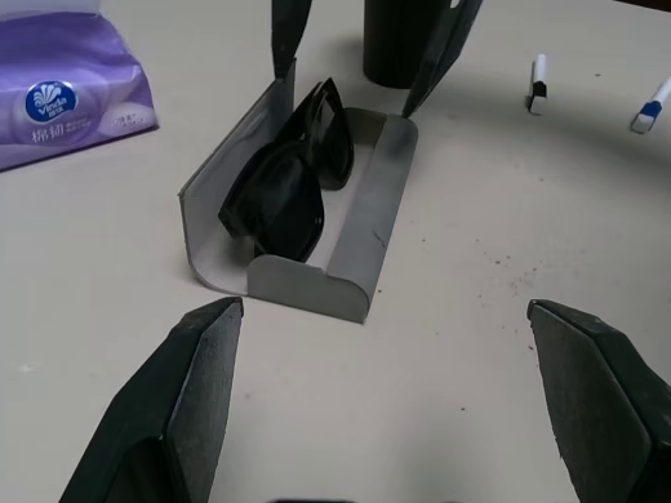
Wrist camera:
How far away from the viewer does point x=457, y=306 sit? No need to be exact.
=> 0.24 m
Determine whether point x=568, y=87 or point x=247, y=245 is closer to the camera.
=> point x=247, y=245
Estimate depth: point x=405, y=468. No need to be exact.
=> 0.18 m
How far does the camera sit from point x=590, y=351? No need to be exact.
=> 0.09 m
